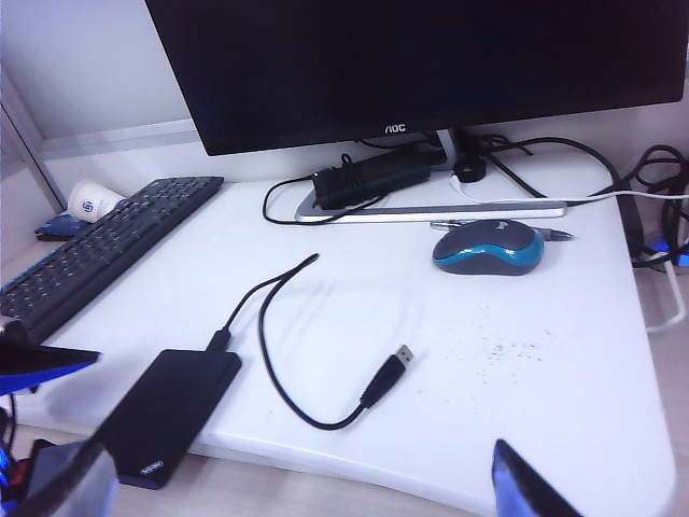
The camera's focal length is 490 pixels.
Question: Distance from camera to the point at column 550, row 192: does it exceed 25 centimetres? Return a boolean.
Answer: true

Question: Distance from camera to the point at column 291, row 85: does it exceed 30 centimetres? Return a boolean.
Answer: true

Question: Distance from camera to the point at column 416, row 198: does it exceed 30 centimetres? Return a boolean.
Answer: true

